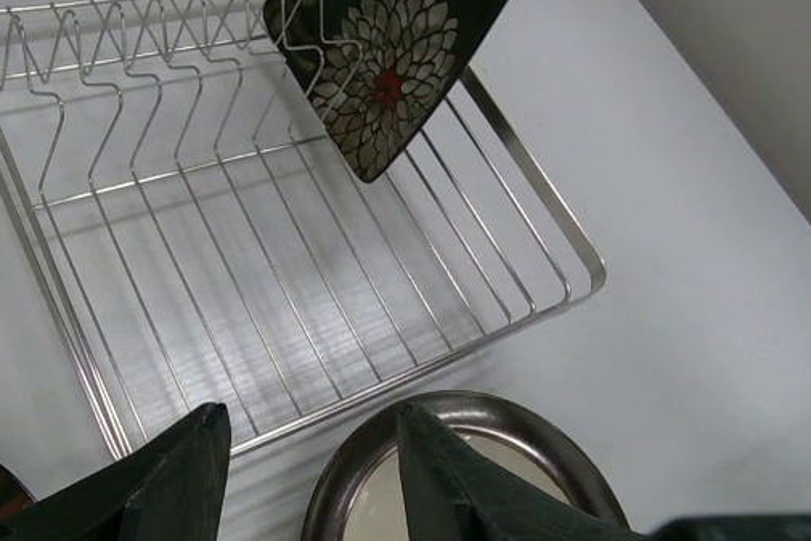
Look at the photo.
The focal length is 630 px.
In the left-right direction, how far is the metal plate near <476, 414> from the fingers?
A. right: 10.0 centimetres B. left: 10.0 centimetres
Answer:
A.
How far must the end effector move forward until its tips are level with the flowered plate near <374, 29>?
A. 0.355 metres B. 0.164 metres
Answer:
A.
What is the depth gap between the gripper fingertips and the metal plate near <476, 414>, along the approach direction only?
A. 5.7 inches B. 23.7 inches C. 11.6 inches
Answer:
A.
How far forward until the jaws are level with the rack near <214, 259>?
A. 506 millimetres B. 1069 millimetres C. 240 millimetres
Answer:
C.
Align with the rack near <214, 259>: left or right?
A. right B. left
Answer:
B.
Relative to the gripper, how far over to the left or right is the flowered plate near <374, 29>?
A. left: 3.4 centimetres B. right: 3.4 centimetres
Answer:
B.
